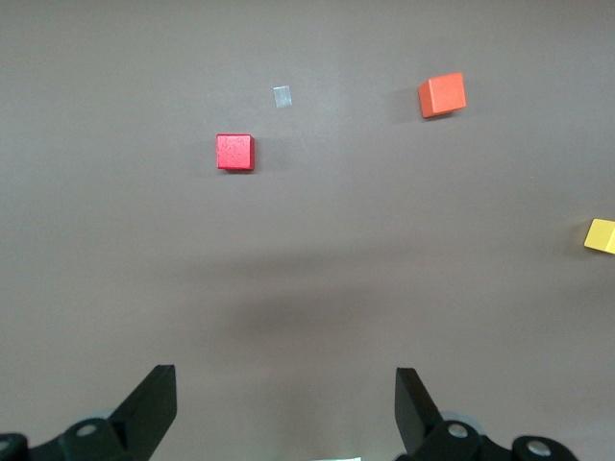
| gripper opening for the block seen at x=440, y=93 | 0.063 m |
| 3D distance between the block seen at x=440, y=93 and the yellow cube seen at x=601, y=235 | 0.361 m |
